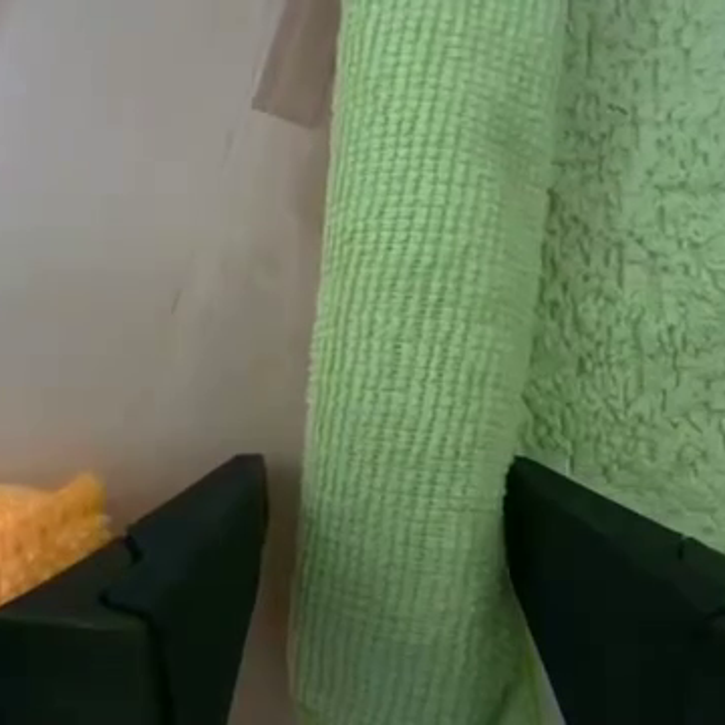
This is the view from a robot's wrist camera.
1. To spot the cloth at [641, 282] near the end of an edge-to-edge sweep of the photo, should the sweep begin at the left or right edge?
left
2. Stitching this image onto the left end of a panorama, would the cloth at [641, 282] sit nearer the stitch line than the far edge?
yes
